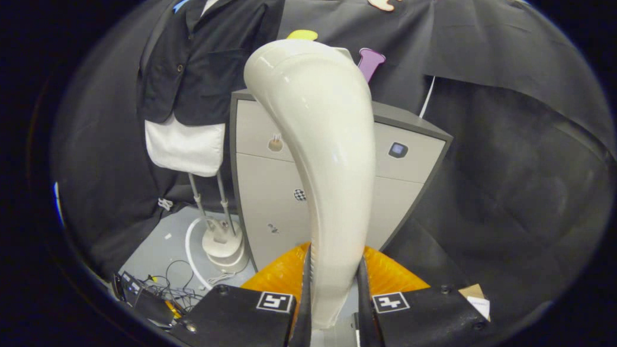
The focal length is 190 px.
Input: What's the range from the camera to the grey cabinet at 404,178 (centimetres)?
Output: 40.8 cm.
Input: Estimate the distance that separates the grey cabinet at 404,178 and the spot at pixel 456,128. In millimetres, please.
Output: 524 mm.
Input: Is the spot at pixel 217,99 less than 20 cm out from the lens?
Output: No.
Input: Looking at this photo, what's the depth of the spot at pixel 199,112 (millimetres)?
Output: 450 mm.
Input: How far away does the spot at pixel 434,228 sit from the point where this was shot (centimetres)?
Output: 74.7 cm.
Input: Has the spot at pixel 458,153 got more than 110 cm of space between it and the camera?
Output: No.
